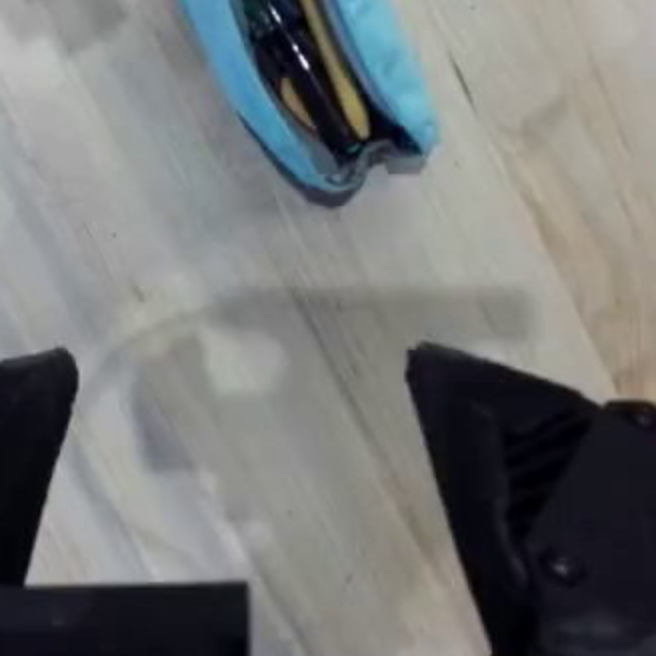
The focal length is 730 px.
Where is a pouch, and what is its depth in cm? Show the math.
Location: (243, 39)
Endpoints: (226, 97), (394, 22)
Size in pixels = √((394 - 226)² + (97 - 22)²) = 184 px
Physical size ≈ 7.9 cm
Depth = focal length × physical size / size in pixels = 730 × 7.9 / 184 = 31.3 cm
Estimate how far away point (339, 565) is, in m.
0.421
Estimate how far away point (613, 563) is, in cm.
9.9
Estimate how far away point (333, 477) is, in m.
0.416
